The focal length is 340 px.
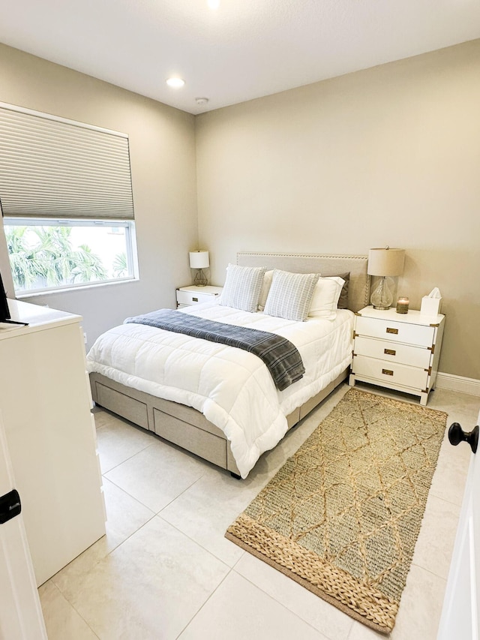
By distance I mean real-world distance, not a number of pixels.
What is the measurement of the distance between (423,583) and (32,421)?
173cm

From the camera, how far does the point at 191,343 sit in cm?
235

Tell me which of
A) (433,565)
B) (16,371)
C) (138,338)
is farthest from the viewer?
(138,338)

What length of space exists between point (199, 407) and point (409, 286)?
2.31m

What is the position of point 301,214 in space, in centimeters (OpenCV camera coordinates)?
(67, -115, 366)

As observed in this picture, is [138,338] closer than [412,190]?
Yes

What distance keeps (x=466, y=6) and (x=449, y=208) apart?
1315 mm

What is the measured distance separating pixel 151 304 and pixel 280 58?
277cm

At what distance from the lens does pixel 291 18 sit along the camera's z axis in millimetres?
2311

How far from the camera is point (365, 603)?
1.33 m

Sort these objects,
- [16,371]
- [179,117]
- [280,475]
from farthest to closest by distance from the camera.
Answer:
[179,117] → [280,475] → [16,371]

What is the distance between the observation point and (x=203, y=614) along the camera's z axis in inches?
51.3

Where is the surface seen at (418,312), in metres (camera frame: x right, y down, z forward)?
(1.64, -0.07, 3.09)

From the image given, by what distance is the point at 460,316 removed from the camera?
9.68ft

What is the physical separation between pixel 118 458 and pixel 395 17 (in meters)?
3.50

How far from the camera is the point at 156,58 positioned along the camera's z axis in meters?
2.81

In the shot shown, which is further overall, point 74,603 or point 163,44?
point 163,44

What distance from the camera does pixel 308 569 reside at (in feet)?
4.80

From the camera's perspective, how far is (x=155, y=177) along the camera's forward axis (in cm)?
389

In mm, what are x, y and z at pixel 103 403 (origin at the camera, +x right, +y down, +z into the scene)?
(-1097, 667, 2703)

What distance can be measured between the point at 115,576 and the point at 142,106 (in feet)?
13.3

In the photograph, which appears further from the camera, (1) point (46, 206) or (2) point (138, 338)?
(1) point (46, 206)

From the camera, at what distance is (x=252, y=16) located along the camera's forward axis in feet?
7.52
